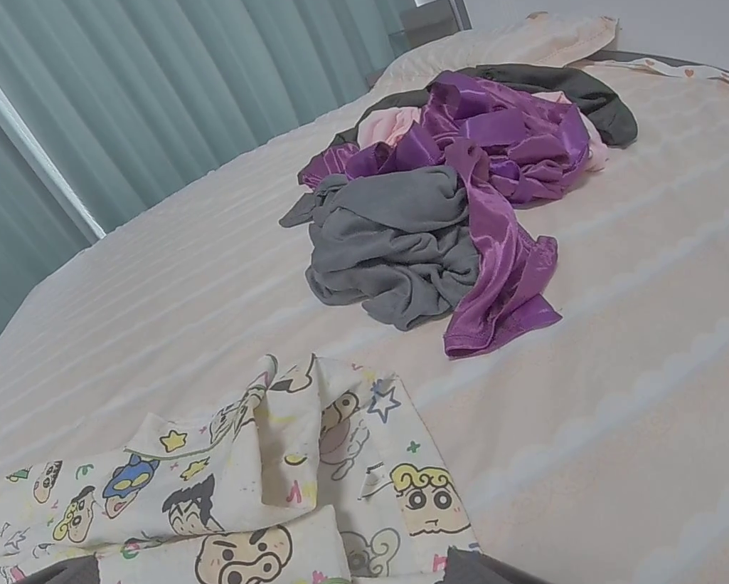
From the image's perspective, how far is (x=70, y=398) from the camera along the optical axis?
1.132 ft

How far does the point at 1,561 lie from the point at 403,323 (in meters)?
0.386

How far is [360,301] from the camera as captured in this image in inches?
12.95

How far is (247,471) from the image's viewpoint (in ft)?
0.482

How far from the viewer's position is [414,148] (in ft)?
1.098

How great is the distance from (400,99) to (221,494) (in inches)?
20.55

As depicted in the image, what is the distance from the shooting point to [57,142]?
1.183 m

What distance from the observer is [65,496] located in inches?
8.30

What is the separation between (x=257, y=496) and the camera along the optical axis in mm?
138

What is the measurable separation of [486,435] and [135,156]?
66.88 inches

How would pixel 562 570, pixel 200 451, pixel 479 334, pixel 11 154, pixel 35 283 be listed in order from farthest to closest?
pixel 35 283 > pixel 11 154 > pixel 479 334 > pixel 200 451 > pixel 562 570

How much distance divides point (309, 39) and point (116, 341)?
1.593m

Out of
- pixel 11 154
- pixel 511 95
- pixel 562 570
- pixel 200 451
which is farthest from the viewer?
pixel 11 154

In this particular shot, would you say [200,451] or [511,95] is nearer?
[200,451]

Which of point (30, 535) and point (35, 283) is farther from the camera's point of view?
point (35, 283)

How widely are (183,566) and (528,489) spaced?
0.175 m

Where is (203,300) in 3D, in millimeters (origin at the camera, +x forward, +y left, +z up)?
(427, 196, -6)

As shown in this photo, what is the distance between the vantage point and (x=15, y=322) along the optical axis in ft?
2.661

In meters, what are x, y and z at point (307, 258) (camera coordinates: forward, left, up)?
(0.422, 0.063, 0.038)

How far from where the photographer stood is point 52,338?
0.538 metres

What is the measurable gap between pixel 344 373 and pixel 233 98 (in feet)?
5.294

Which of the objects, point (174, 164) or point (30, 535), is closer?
point (30, 535)

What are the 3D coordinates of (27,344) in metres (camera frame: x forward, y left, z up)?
(0.589, 0.735, -0.079)
